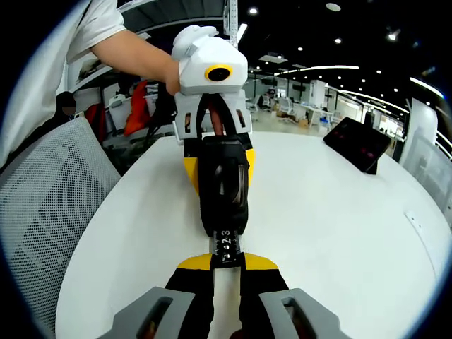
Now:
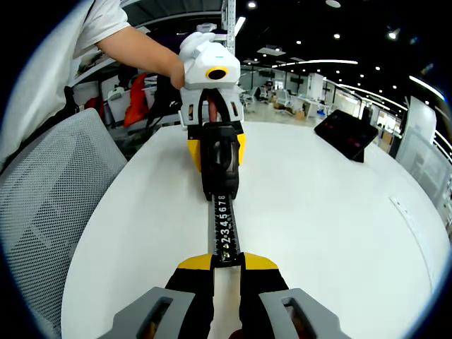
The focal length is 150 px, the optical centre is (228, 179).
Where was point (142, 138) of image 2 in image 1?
[143, 147]
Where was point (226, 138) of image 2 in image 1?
[232, 158]
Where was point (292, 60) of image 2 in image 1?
[294, 67]
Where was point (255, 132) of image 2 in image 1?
[261, 143]
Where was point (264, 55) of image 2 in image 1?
[266, 63]
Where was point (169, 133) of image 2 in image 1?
[168, 144]
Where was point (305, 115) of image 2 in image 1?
[308, 123]
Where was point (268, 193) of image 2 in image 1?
[281, 220]
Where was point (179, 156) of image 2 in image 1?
[177, 172]
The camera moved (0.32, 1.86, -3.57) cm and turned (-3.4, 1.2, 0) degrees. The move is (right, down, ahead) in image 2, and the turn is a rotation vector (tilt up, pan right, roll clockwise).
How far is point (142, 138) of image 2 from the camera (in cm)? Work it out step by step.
Match in image 1: (143, 147)
Lens distortion: too large to triangulate
Estimated depth ≈ 120.7 cm
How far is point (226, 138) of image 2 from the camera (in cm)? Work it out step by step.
Match in image 1: (232, 158)
Lens distortion: small
Corrected for the turn = (232, 158) rotated by (3.4, -1.2, 0) degrees = (229, 149)
Shift in y = 149 - 138 = 11 px
Pixels from centre = 149 - 179 = -30 px
Depth = (focal length × move down - pixels from centre × move ahead) / shift = (150 × 1.86 - (-30) × (-3.57)) / 11 = (279 - 107.1) / 11 = 171.9 / 11 = 15.6 cm
